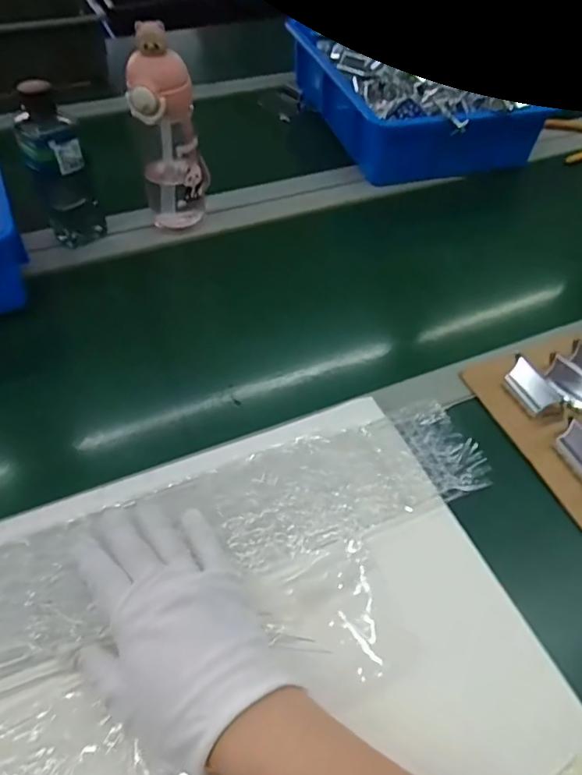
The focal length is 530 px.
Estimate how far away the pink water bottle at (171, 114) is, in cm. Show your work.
Opposite edges: (143, 21), (189, 228)
True size ≈ 23.3 cm
Apparent size = √((189 - 143)² + (228 - 21)²) = 212 px
Distance from the camera = focal length · true size / apparent size = 530 · 23.3 / 212 = 58.2 cm
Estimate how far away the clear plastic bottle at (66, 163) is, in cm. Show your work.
Opposite edges: (25, 79), (84, 244)
True size ≈ 19.2 cm
Apparent size = √((84 - 25)² + (244 - 79)²) = 175 px
Distance from the camera = focal length · true size / apparent size = 530 · 19.2 / 175 = 58.1 cm
